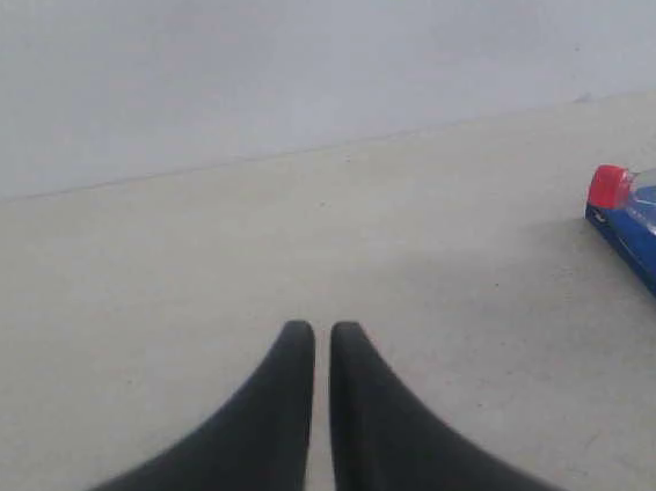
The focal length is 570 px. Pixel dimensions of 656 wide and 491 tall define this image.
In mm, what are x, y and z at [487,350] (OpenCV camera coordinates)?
(103, 68, 371)

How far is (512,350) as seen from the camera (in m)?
0.37

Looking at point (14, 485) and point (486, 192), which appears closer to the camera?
point (14, 485)

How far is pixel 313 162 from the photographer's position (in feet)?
2.14

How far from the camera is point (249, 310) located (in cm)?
43.9

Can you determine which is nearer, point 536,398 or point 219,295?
point 536,398

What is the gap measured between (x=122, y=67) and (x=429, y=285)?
0.40 metres

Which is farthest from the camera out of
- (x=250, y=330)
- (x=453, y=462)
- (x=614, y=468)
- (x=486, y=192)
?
(x=486, y=192)

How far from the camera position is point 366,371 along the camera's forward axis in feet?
0.30

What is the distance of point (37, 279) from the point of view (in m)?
0.52

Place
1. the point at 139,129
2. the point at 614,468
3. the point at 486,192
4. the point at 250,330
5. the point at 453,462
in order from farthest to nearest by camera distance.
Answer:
1. the point at 139,129
2. the point at 486,192
3. the point at 250,330
4. the point at 614,468
5. the point at 453,462

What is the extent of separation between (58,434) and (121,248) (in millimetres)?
220

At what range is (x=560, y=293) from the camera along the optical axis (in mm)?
408

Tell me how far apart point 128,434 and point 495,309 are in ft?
0.83

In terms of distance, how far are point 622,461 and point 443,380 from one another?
10.2cm

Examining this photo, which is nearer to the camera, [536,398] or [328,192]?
[536,398]

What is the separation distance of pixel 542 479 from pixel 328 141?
469mm

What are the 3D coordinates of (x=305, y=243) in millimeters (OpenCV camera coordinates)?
(-20, -2, 508)

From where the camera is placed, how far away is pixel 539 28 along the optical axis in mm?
627

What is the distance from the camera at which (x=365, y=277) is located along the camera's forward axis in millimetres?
455

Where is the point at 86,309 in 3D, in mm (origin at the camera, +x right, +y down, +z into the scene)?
(-197, 52, 470)

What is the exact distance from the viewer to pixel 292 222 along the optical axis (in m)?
0.54

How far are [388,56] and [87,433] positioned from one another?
18.63 inches
